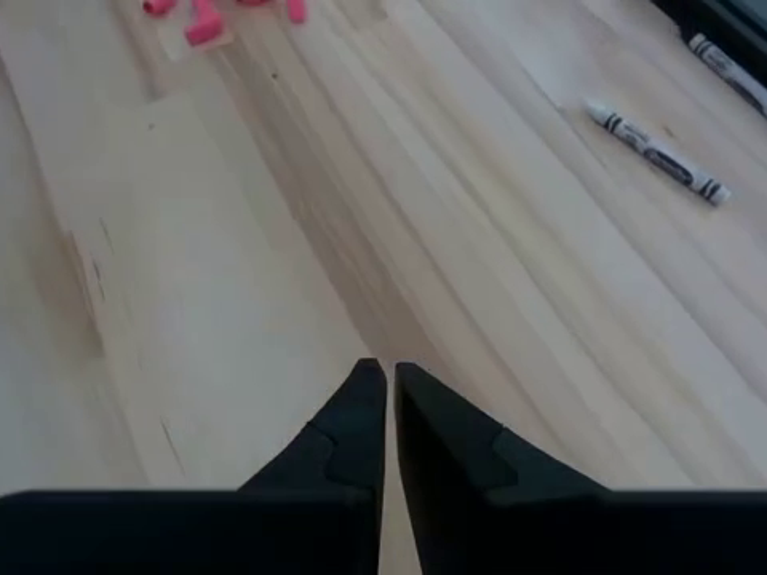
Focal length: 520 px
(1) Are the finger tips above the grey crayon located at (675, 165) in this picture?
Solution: no
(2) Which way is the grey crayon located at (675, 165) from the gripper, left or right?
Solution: right
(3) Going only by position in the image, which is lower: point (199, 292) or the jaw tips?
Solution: the jaw tips
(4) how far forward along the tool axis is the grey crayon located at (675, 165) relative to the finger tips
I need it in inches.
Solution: ~7.2 inches
